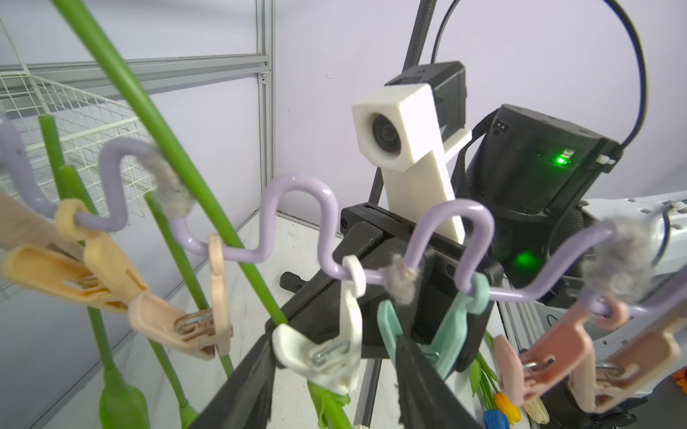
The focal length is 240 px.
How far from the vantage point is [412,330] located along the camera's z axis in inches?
5.44

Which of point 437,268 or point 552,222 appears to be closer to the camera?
point 437,268

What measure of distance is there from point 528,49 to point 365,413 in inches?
26.19

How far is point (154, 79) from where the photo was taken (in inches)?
13.68

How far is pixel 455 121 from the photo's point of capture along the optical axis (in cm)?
11.6

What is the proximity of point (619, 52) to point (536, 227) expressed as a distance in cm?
48.3

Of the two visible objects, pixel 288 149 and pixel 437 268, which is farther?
pixel 288 149

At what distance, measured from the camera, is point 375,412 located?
403 mm

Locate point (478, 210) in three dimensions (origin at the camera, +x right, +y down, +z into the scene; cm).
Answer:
(5.0, 0.0, 8.6)

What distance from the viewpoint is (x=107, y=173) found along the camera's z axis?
73 mm

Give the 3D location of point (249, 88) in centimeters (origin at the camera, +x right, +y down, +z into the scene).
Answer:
(-21.4, -28.0, 58.6)

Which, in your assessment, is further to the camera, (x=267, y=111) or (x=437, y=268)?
(x=267, y=111)

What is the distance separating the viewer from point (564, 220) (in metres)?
0.181

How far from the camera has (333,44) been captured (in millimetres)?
538

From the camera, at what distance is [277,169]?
0.752 meters

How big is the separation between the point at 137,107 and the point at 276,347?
7.9 cm

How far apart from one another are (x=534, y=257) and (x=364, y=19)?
520 mm
